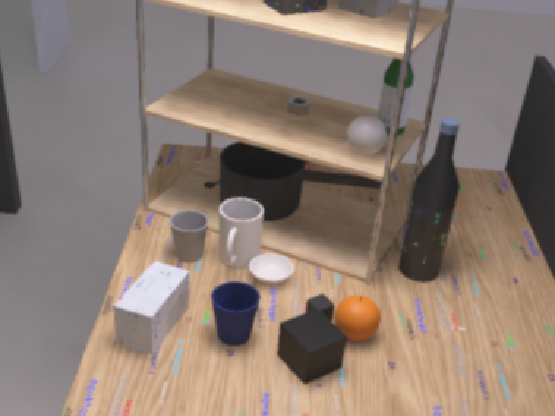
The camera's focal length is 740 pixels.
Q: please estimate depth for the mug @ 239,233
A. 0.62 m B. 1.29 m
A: B
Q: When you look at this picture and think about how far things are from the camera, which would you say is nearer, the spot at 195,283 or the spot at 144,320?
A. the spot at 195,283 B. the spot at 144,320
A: B
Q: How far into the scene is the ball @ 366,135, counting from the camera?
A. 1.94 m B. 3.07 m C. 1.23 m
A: C
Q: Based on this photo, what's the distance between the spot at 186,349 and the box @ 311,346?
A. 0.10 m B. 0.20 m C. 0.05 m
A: B
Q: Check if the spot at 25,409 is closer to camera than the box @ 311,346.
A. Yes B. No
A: B
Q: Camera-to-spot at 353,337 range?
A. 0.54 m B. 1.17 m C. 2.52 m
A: B
